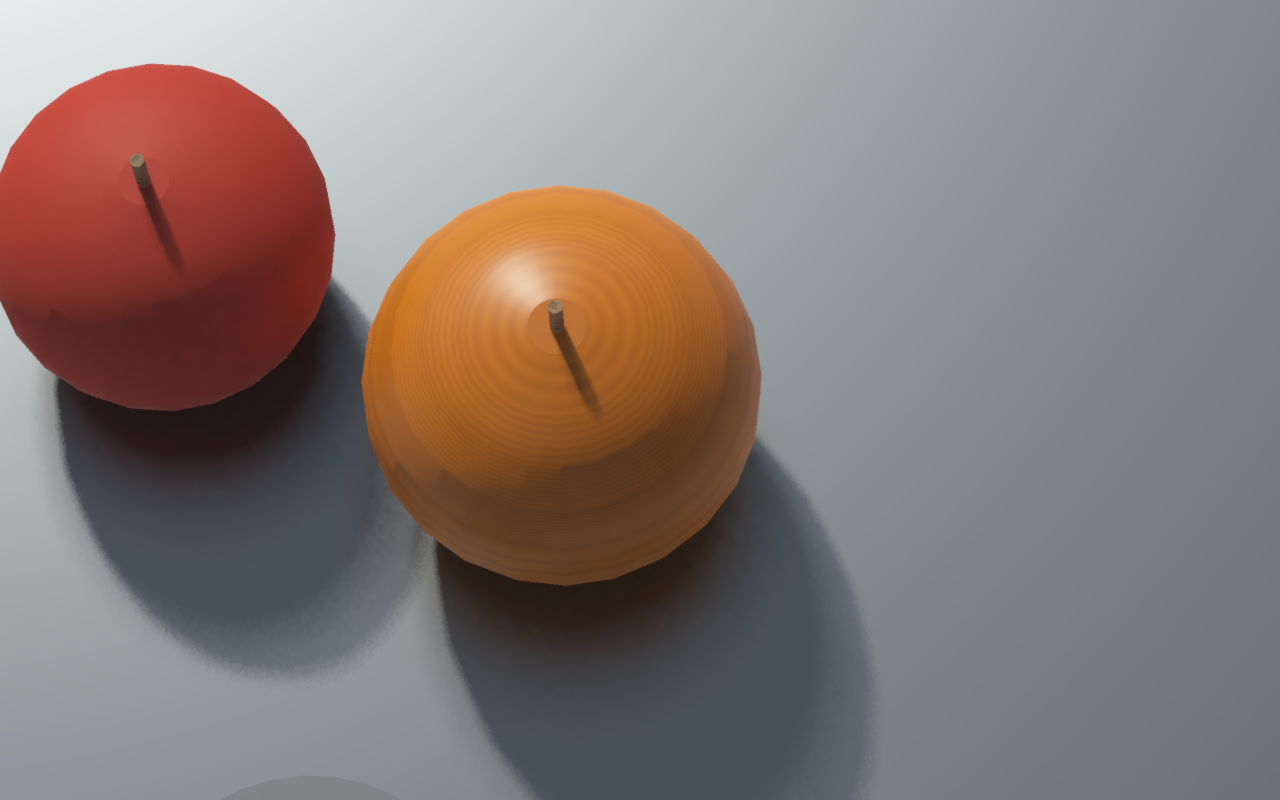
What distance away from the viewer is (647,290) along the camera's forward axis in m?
0.817

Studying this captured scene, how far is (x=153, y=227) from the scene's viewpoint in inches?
32.55

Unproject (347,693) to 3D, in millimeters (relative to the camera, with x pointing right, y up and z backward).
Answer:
(-53, -53, -859)

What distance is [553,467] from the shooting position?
81.1 cm

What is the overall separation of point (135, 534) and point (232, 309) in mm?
58

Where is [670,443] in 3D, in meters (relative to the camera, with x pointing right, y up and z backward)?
(0.005, -0.007, -0.815)

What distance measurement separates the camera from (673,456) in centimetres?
81.6

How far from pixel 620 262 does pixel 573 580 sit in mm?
58

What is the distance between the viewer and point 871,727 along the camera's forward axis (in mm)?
856

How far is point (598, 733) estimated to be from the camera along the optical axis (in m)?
0.856

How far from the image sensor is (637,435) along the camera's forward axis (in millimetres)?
812

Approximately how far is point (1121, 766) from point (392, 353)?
0.498 ft

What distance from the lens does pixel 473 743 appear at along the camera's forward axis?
856mm

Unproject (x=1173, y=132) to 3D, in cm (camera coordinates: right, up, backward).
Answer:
(10.0, 5.0, -89.1)

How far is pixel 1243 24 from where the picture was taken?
0.897 metres

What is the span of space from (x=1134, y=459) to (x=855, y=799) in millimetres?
82

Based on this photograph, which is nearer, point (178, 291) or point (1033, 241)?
point (178, 291)

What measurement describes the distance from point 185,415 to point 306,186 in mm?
57

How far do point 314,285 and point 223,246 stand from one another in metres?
0.024
